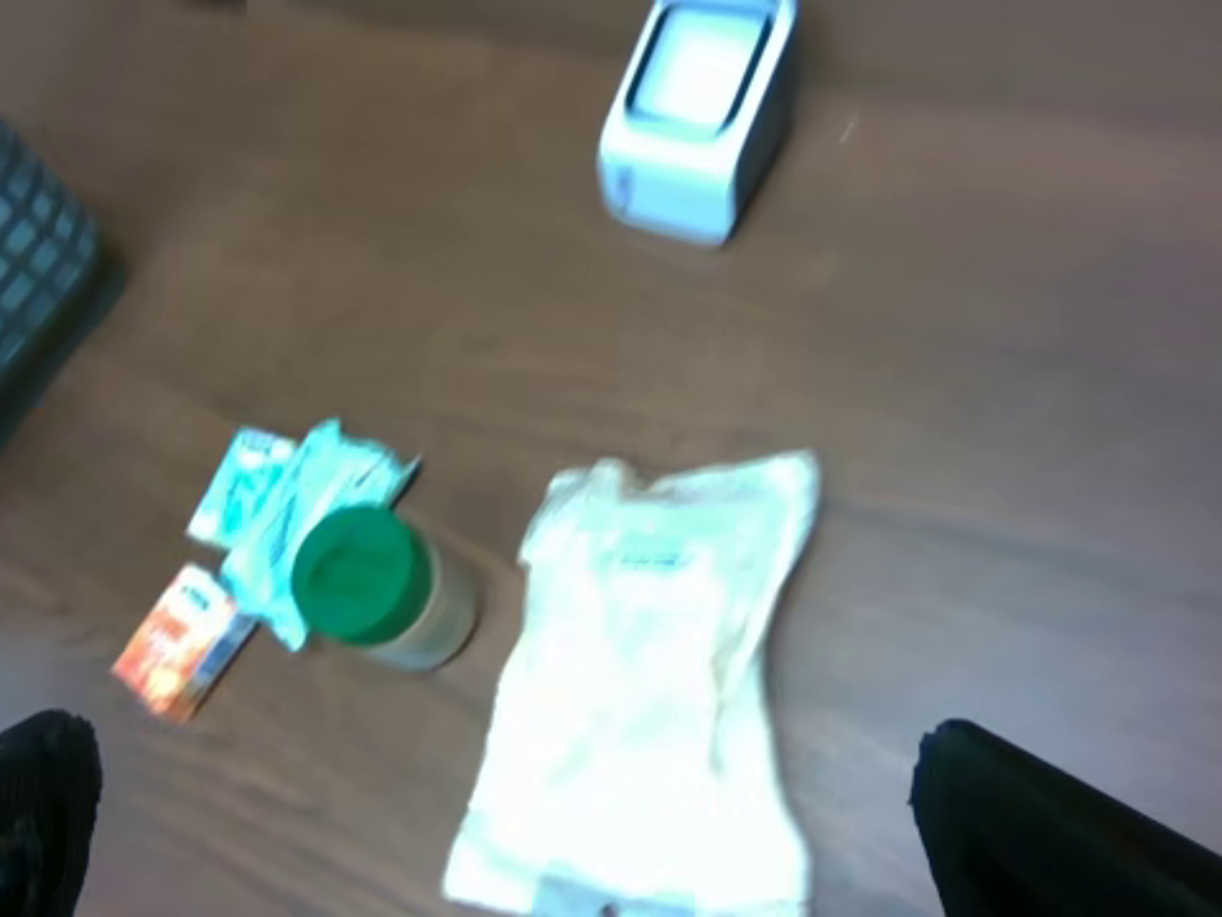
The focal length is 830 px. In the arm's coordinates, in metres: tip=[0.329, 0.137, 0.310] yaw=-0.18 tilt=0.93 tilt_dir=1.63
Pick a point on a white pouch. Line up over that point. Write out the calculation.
White pouch: pixel (625, 818)
Going straight down, the gripper lands at: (735, 842)
Gap right in the picture ≈ -0.047 m
Gap up in the picture ≈ 0.010 m
Picture right, in the arm's axes = (cos(yaw), sin(yaw)) = (cos(-0.18), sin(-0.18)) = (0.984, -0.179)
Picture up, in the arm's axes = (-sin(yaw), cos(yaw)) = (0.179, 0.984)
Move = gap right × picture right + gap up × picture up = -0.047 × (0.984, -0.179) + 0.010 × (0.179, 0.984) = (-0.044, 0.018) m
Goal = tip + move = (0.329, 0.137) + (-0.044, 0.018) = (0.285, 0.155) m
Length of the move = √((-0.044)² + 0.018²) = 0.048 m
Already lined up (within 0.02 m)? 0.048 ≥ 0.02, so no
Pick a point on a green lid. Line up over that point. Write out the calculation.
Green lid: pixel (360, 582)
Going straight down, the gripper lands at: (735, 842)
Gap right in the picture ≈ -0.157 m
Gap up in the picture ≈ 0.110 m
Picture right, in the arm's axes = (cos(yaw), sin(yaw)) = (cos(-0.18), sin(-0.18)) = (0.984, -0.179)
Picture up, in the arm's axes = (-sin(yaw), cos(yaw)) = (0.179, 0.984)
Move = gap right × picture right + gap up × picture up = -0.157 × (0.984, -0.179) + 0.110 × (0.179, 0.984) = (-0.135, 0.136) m
Goal = tip + move = (0.329, 0.137) + (-0.135, 0.136) = (0.194, 0.273) m
Length of the move = √((-0.135)² + 0.136²) = 0.192 m
Already lined up (within 0.02 m)? 0.192 ≥ 0.02, so no
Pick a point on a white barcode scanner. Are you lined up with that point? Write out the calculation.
White barcode scanner: pixel (698, 118)
Going straight down, the gripper lands at: (735, 842)
Gap right in the picture ≈ 0.021 m (as if seen from straight overhead; perspective puts the point's pixel left of the landing spot)
Gap up in the picture ≈ 0.369 m
Picture right, in the arm's axes = (cos(yaw), sin(yaw)) = (cos(-0.18), sin(-0.18)) = (0.984, -0.179)
Picture up, in the arm's axes = (-sin(yaw), cos(yaw)) = (0.179, 0.984)
Move = gap right × picture right + gap up × picture up = 0.021 × (0.984, -0.179) + 0.369 × (0.179, 0.984) = (0.087, 0.359) m
Goal = tip + move = (0.329, 0.137) + (0.087, 0.359) = (0.416, 0.496) m
Length of the move = √(0.087² + 0.359²) = 0.369 m
Lined up (within 0.02 m)? 0.369 ≥ 0.02, so no
